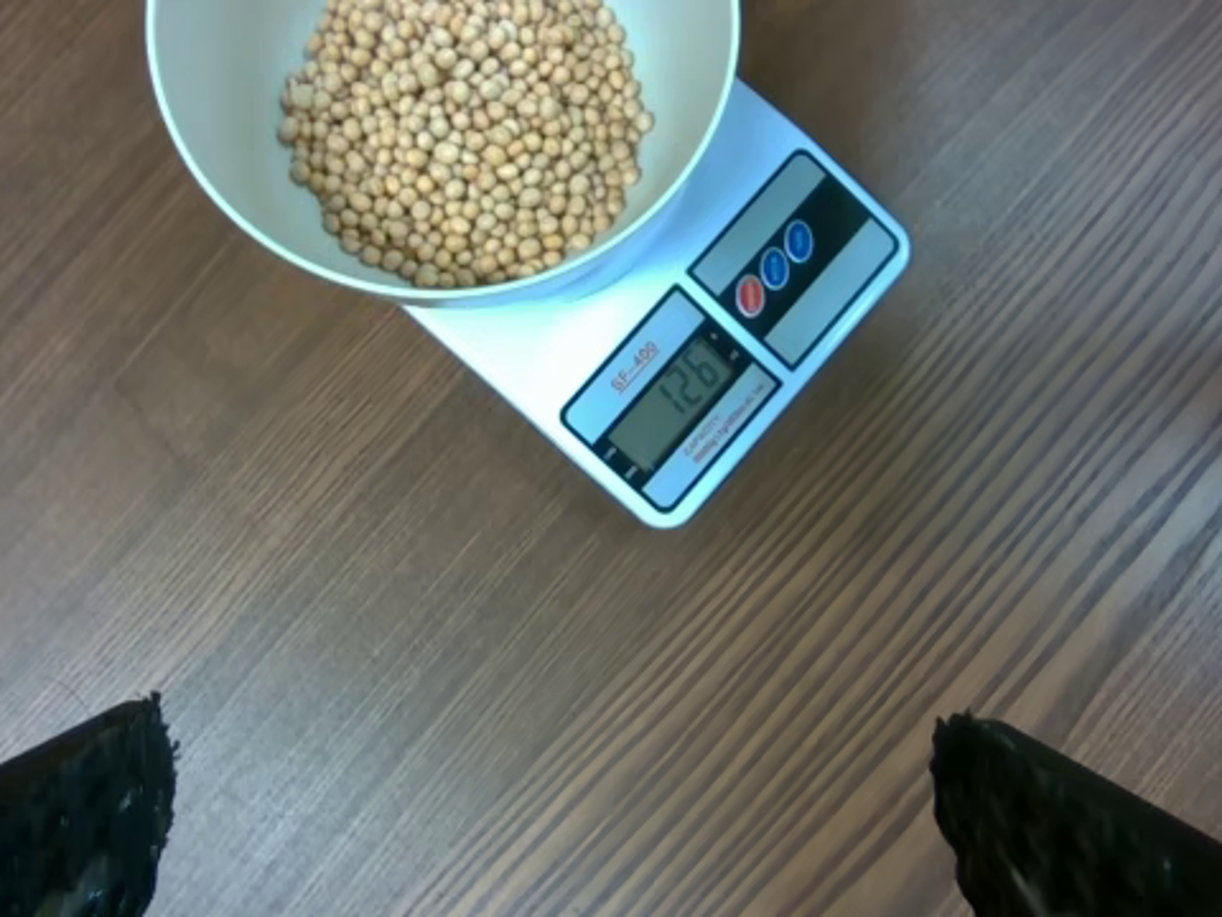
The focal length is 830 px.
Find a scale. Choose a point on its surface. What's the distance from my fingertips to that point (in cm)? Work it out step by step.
Where the fingertips would meet: at (567, 754), depth ≈ 9.5 cm
Scale: at (655, 365), depth ≈ 30.5 cm
Ahead = object depth − fingertip depth = 30.5 − 9.5 = 21.0 cm
Right of the fingertips ≈ 3.0 cm
Down from the fingertips ≈ -6.9 cm
Straight-line distance = √(ahead² + right² + down²) = √(21.0² + 3.0² + (-6.9)²) = 22.3 cm
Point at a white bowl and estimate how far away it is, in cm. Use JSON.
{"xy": [225, 42], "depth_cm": 25.2}
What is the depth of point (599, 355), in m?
0.30
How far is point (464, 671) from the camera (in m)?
0.31
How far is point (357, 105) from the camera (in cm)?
27.7
